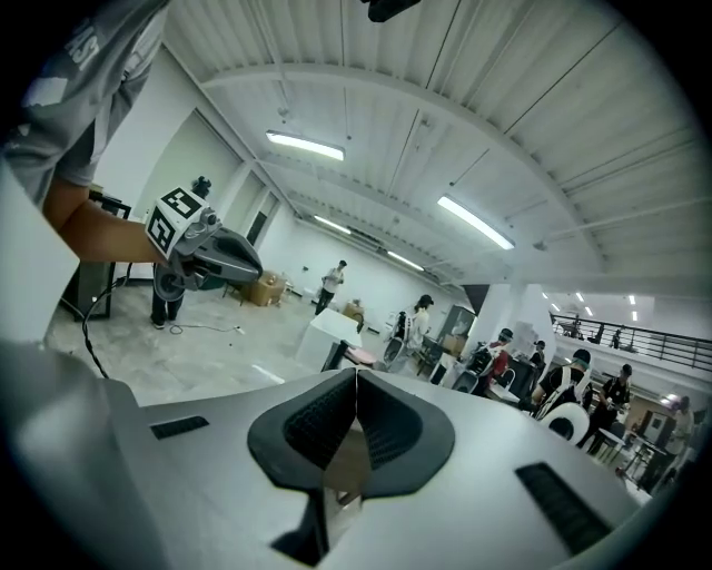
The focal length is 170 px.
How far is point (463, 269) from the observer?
4079 mm

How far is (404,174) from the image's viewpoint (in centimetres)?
197.6

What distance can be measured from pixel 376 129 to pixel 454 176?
101.7cm

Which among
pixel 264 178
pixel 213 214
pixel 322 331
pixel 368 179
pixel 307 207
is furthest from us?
pixel 307 207

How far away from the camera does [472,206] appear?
187.0cm

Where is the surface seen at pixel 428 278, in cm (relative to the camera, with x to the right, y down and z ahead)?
(210.9, -21.9, 476.1)

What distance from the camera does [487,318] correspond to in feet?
9.765

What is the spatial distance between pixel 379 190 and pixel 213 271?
293.7 cm

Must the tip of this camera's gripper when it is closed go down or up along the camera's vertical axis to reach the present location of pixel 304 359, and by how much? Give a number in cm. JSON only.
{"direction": "down", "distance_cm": 88.7}

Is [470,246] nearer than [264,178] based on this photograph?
Yes

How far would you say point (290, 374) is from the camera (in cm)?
170.3

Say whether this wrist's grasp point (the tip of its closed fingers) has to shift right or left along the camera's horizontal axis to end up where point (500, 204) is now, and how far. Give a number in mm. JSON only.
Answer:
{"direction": "right", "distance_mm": 1710}

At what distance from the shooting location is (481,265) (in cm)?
330.1

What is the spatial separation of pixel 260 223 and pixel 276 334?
3.412m

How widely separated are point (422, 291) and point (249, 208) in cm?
514.0

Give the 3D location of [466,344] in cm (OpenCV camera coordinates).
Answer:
(239.8, 128.2, 322.1)

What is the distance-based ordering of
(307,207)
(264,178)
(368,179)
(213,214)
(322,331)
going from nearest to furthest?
(213,214) < (322,331) < (368,179) < (264,178) < (307,207)

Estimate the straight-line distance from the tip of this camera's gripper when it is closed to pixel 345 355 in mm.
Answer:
850

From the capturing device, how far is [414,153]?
1543mm

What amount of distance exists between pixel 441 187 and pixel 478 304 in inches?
151.20

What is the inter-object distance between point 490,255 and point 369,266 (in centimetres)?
302.4

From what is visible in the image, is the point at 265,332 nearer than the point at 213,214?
No

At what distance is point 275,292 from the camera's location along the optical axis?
346.5cm

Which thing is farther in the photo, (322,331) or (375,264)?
(375,264)

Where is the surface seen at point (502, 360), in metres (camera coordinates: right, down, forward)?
(2.015, 1.029, 1.804)

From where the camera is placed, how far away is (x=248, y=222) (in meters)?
3.496

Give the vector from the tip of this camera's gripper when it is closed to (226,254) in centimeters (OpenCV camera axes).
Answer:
(-19.0, -10.1, 10.7)
